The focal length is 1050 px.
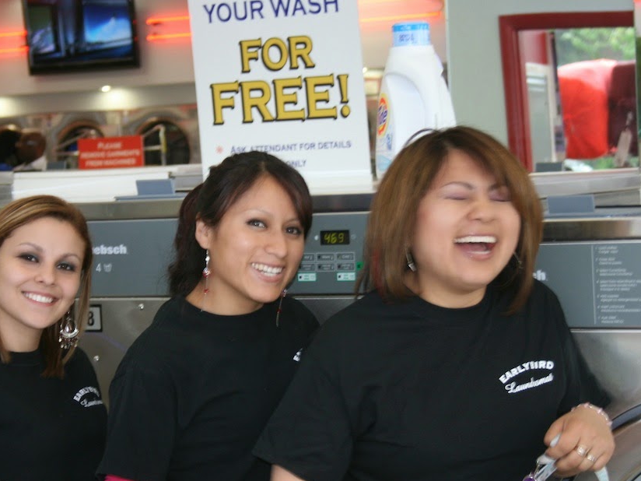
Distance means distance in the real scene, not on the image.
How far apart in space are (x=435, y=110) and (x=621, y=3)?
6.40 feet

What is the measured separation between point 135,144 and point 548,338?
324 inches

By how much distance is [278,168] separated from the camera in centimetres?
184

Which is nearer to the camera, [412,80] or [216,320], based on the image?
[216,320]

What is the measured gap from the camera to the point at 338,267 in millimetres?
2195

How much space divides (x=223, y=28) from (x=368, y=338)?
122 cm

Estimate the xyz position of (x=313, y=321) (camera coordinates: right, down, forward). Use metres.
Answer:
(-0.01, 0.16, 2.02)

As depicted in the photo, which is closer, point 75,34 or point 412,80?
point 412,80

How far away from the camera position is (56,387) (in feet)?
6.61

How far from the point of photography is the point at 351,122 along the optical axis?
2507mm

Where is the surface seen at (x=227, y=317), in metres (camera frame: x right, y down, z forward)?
(-0.16, 0.14, 1.84)

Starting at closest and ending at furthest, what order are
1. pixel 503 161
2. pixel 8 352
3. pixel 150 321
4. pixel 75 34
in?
pixel 503 161 → pixel 8 352 → pixel 150 321 → pixel 75 34

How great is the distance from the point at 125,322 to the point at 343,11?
0.89m

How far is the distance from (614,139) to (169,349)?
315 cm

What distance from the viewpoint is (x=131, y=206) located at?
2374 millimetres

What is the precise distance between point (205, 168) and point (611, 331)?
1112 mm

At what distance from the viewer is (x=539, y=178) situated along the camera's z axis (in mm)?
2729

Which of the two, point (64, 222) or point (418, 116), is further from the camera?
point (418, 116)

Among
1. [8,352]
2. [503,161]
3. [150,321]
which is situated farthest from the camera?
[150,321]

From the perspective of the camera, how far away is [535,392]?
165 centimetres

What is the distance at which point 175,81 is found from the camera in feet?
38.9

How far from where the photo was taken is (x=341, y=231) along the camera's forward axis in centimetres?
219

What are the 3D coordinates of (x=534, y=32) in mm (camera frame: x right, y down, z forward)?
(804, -785, 4007)
